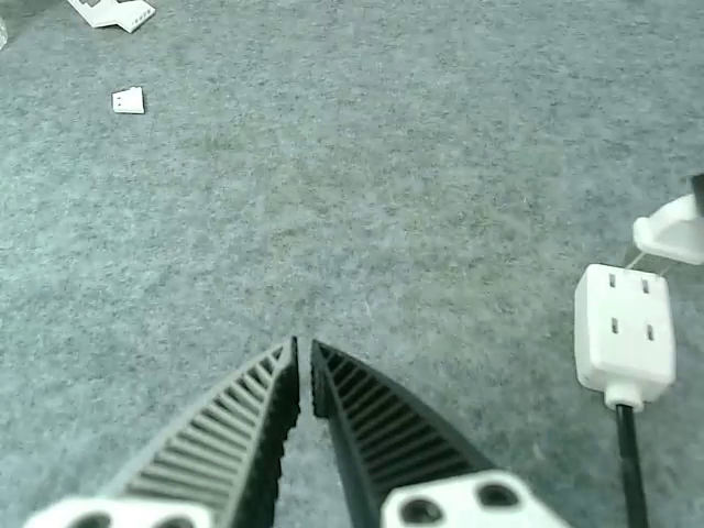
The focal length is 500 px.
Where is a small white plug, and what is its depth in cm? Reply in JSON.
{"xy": [624, 334], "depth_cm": 18.2}
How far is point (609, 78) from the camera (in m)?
0.312
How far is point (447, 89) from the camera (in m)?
0.317
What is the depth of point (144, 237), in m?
0.256
